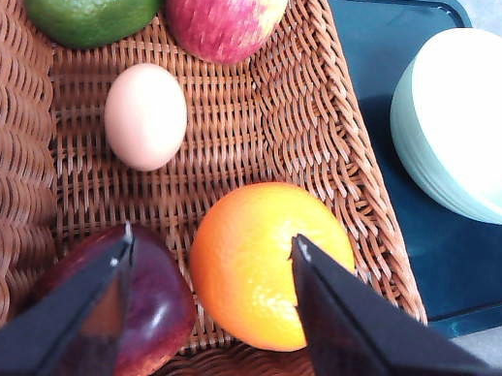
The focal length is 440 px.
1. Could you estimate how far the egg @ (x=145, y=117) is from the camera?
Estimated at 22.0 cm.
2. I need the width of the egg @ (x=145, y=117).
Maybe 4.3 cm.
